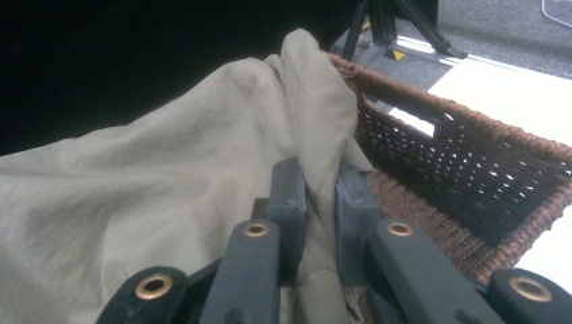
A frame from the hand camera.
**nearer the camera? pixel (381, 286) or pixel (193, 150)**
pixel (381, 286)

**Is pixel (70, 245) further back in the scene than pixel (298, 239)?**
Yep.

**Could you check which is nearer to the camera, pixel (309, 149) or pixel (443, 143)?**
pixel (309, 149)

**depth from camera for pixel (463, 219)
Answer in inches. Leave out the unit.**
10.4

